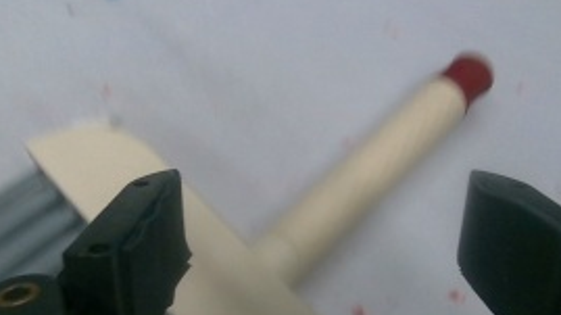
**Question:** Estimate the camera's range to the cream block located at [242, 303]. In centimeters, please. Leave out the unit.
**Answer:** 14.0

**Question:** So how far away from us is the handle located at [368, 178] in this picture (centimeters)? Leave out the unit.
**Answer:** 18.5

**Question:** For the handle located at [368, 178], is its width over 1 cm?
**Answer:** Yes

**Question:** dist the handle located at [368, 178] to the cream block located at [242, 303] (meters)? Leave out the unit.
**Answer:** 0.076

